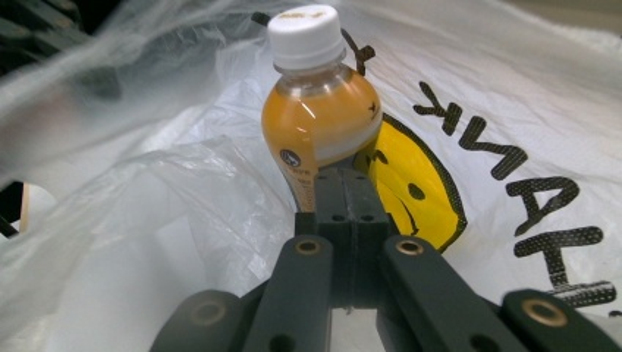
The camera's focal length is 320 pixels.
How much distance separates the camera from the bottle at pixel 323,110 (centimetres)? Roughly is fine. 14 centimetres
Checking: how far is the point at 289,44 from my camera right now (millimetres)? 132 millimetres
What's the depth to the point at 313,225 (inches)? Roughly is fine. 3 inches
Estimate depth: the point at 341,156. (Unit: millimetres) 151 millimetres
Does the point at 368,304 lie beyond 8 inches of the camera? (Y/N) N
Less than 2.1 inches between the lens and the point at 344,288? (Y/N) N
